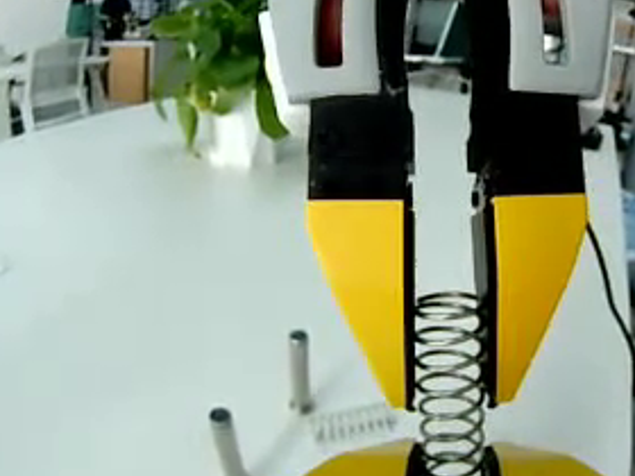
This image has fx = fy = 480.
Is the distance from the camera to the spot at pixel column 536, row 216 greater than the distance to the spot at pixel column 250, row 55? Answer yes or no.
no
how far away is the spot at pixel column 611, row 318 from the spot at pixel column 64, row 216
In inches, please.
24.9
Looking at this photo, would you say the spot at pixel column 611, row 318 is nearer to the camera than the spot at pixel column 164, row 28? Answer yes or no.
yes
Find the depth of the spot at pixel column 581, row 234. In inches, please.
3.4
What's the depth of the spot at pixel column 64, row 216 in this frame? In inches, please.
21.9
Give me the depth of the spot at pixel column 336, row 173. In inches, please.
3.8
